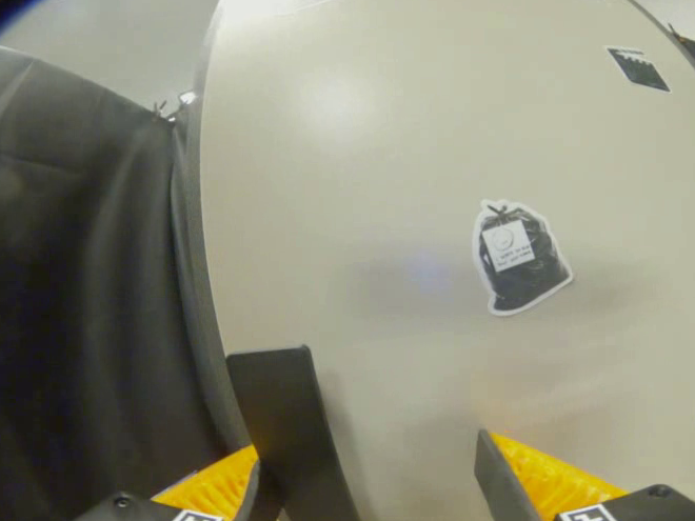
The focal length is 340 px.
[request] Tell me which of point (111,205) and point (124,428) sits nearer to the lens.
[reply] point (124,428)
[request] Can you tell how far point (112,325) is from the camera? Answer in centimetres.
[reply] 56.6 cm
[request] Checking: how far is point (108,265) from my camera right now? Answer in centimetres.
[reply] 59.8 cm
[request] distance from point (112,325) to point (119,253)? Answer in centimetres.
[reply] 17.5 cm
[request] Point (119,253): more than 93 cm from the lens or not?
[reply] no
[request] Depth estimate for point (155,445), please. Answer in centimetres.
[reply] 52.4 cm
